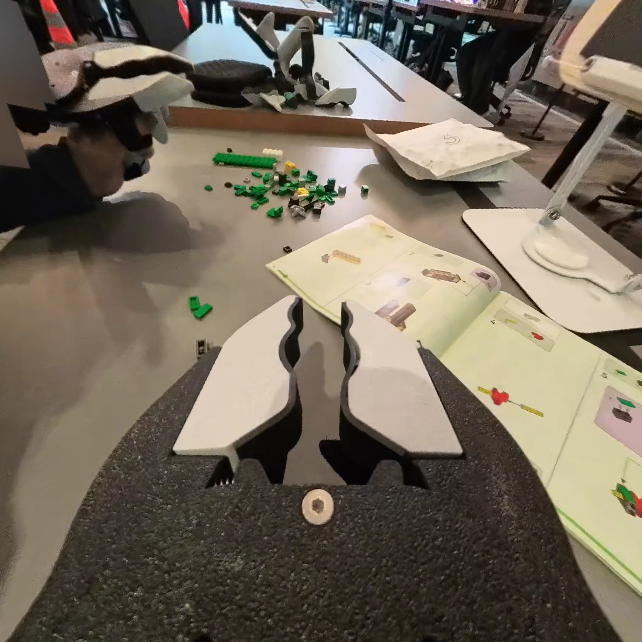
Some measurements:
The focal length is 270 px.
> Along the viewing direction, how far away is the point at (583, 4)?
about 331.8 centimetres
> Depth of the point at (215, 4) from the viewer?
about 242.3 centimetres
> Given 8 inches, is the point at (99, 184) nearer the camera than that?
no
